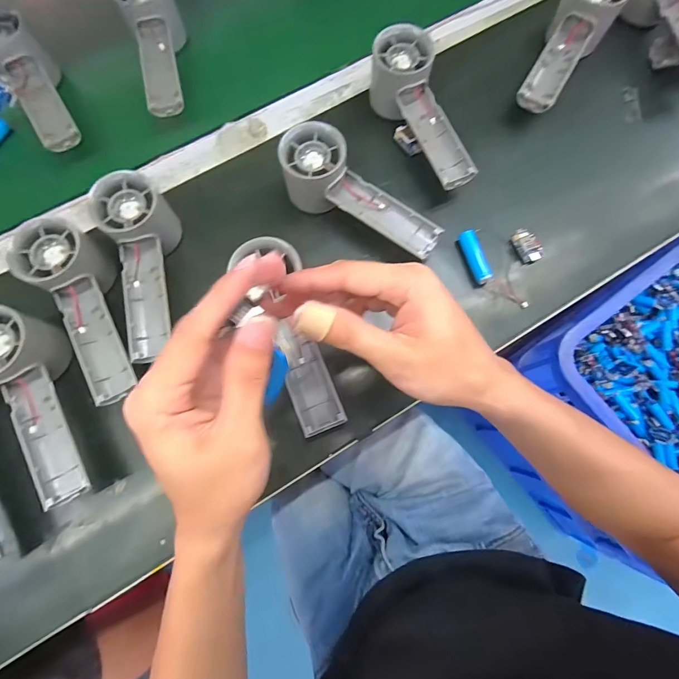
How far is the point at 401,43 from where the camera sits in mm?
343

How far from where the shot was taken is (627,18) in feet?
1.310

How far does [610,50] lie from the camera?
404 millimetres

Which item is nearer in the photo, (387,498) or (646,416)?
(387,498)

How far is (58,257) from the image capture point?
0.296 metres

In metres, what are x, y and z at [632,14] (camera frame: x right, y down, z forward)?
(0.320, -0.355, 0.394)

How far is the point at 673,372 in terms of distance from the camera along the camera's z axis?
59.7 centimetres

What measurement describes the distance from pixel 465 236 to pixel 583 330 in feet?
0.708

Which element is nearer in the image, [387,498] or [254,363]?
[254,363]

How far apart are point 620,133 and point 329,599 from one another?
594mm

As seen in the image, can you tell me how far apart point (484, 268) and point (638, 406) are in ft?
1.413

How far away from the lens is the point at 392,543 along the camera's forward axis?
0.395m

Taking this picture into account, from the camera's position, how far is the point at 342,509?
441 millimetres

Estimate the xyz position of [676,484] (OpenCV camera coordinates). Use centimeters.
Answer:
(25.1, 10.8, 26.9)

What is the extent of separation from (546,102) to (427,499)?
0.427 m

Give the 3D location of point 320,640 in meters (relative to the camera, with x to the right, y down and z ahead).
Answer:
(-0.020, 0.320, 0.383)

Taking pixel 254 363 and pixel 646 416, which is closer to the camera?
pixel 254 363

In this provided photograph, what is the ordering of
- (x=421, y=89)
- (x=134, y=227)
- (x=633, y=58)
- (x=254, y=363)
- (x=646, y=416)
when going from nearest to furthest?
1. (x=254, y=363)
2. (x=134, y=227)
3. (x=421, y=89)
4. (x=633, y=58)
5. (x=646, y=416)

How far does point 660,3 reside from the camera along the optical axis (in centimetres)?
37.1

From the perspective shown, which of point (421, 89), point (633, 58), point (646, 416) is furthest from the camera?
point (646, 416)

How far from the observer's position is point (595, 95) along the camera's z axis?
40.1 centimetres

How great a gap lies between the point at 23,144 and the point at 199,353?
0.417 meters

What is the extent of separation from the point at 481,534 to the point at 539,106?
44.5cm
